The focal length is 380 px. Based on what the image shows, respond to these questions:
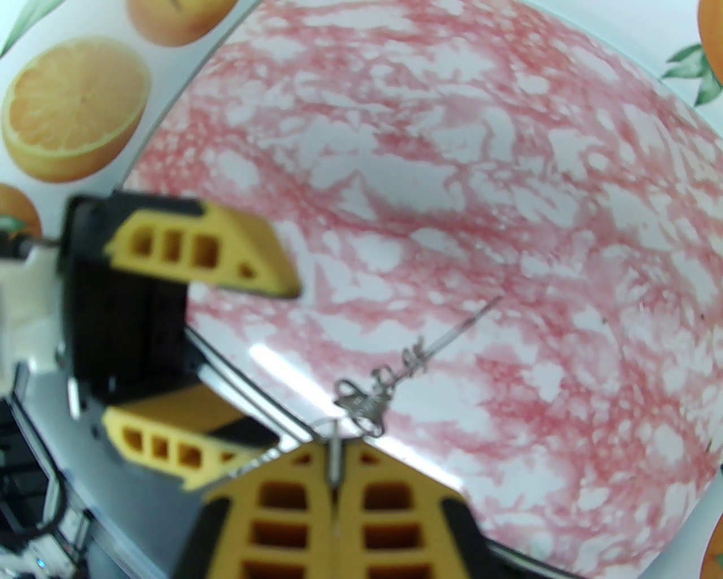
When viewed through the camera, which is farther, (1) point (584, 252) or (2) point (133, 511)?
(2) point (133, 511)

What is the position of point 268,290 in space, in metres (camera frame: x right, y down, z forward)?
(-0.021, 0.005, 0.109)

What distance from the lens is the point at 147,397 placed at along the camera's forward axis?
13.2 centimetres

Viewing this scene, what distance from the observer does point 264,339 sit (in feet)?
1.49

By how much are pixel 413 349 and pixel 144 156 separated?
1.717 ft

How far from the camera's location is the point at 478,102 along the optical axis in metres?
0.42

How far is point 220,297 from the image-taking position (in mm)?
477

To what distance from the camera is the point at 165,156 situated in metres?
0.54

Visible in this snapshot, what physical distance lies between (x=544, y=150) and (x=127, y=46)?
0.67 meters

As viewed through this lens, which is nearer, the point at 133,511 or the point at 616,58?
the point at 616,58

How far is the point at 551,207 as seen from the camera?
15.14 inches

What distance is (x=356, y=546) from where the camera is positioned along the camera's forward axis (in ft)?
0.16

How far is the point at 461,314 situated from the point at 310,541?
375 mm

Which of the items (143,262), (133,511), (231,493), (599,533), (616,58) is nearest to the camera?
(231,493)

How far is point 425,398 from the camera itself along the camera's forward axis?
1.294 ft

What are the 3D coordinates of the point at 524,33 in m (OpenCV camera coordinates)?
(0.277, -0.359, 0.418)

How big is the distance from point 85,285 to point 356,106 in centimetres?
43.0

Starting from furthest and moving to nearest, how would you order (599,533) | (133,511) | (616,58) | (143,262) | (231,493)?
(133,511) > (616,58) > (599,533) > (143,262) > (231,493)

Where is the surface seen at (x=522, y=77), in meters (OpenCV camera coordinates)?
(0.249, -0.265, 0.411)

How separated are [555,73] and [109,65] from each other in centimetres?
70.1

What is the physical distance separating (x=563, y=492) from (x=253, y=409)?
41.1 cm

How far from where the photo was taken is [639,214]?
1.144ft

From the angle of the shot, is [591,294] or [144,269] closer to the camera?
[144,269]
